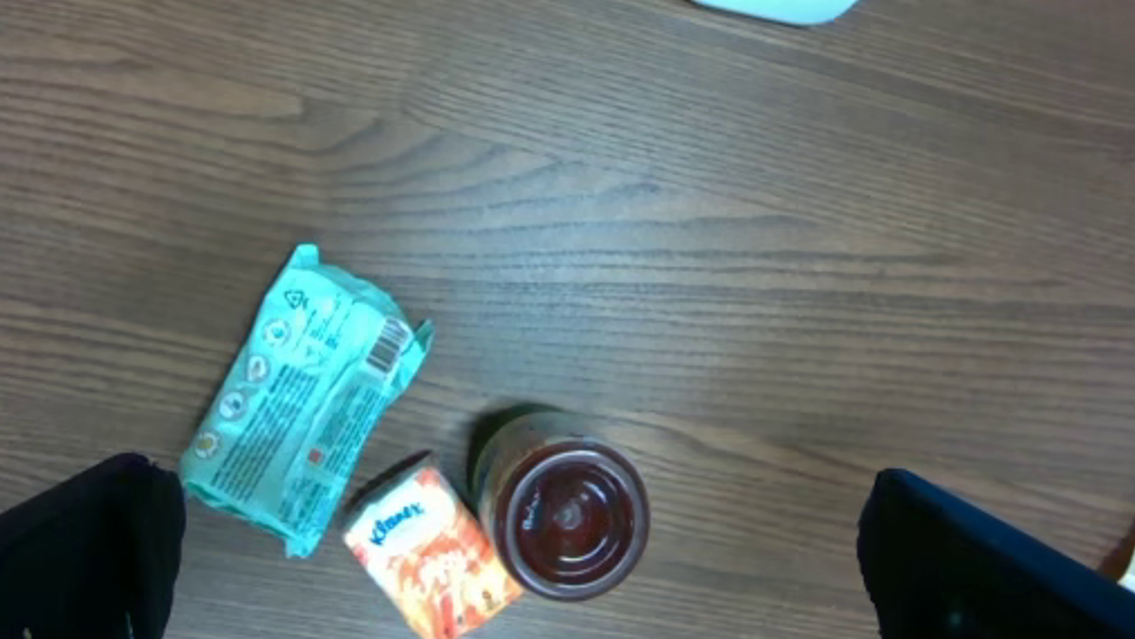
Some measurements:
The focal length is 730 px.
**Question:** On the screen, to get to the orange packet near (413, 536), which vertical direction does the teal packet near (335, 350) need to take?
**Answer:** down

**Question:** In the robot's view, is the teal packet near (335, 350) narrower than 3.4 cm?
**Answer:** No

